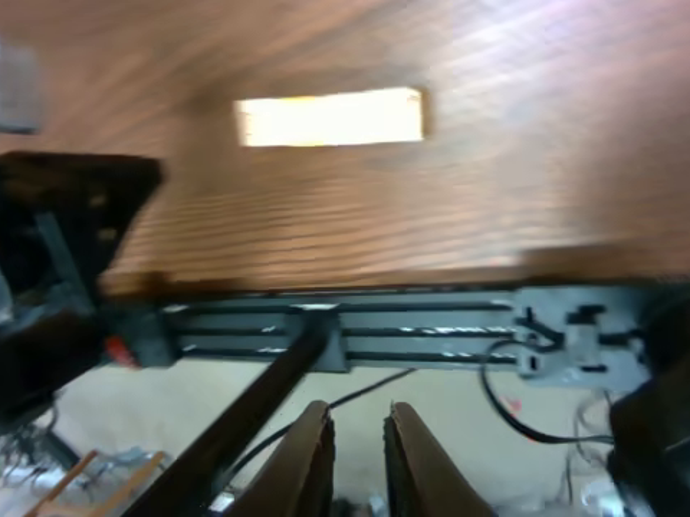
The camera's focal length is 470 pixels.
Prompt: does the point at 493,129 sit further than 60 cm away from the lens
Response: nope

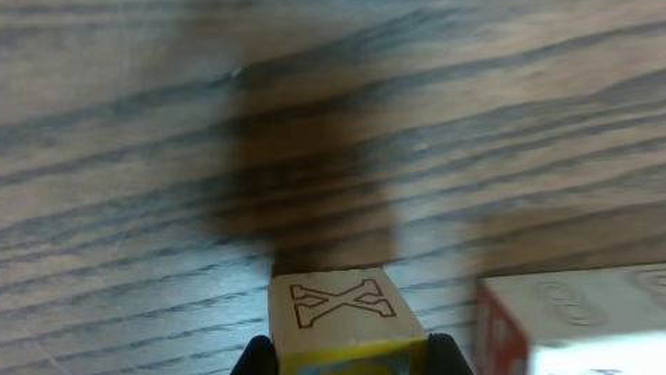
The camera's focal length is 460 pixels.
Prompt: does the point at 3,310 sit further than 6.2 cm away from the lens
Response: yep

